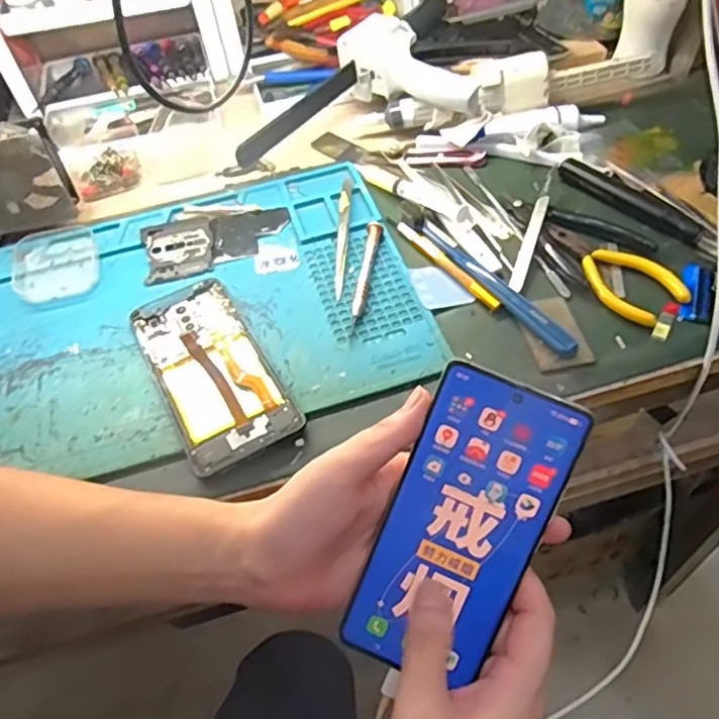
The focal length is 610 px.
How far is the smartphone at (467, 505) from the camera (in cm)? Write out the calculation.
Edge pixels: (515, 380), (396, 668)
Actual size parallel to the image plane ≈ 15.5 cm
Size in the image = √((515 - 396)² + (668 - 380)²) = 312 px
Distance from the camera = focal length · actual size / size in the image = 610 · 15.5 / 312 = 30.3 cm
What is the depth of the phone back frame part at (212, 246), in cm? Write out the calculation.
Edge pixels: (146, 253), (289, 221)
Actual size parallel to the image plane ≈ 12.1 cm
Size in the image = √((289 - 146)² + (253 - 221)²) = 147 px
Distance from the camera = focal length · actual size / size in the image = 610 · 12.1 / 147 = 50.2 cm
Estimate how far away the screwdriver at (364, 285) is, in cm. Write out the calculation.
Edge pixels: (374, 222), (352, 336)
Actual size parallel to the image plane ≈ 8.6 cm
Size in the image = √((374 - 352)² + (336 - 222)²) = 116 px
Distance from the camera = focal length · actual size / size in the image = 610 · 8.6 / 116 = 45.2 cm
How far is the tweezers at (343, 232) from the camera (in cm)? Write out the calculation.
Edge pixels: (346, 178), (337, 301)
Actual size parallel to the image plane ≈ 9.8 cm
Size in the image = √((346 - 337)² + (301 - 178)²) = 123 px
Distance from the camera = focal length · actual size / size in the image = 610 · 9.8 / 123 = 48.6 cm
